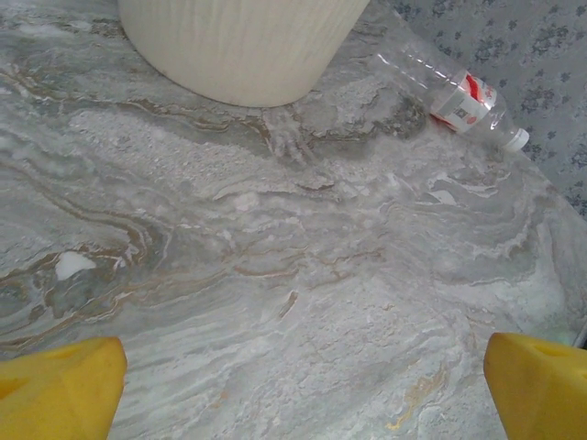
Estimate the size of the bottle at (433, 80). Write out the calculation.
Actual size: about 22.7 cm
Edges: (382, 41), (521, 148)
Apparent size = sqrt((521 - 382)^2 + (148 - 41)^2) = 175 px
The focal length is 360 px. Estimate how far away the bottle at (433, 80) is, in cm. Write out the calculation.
Depth = focal length * actual size / apparent size = 360 * 22.7 / 175 = 46.7 cm
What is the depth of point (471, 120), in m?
0.445
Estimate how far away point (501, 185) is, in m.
0.465
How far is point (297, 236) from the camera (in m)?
0.305
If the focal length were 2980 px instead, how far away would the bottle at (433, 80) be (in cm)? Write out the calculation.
Depth = focal length * actual size / apparent size = 2980 * 22.7 / 175 = 386.5 cm
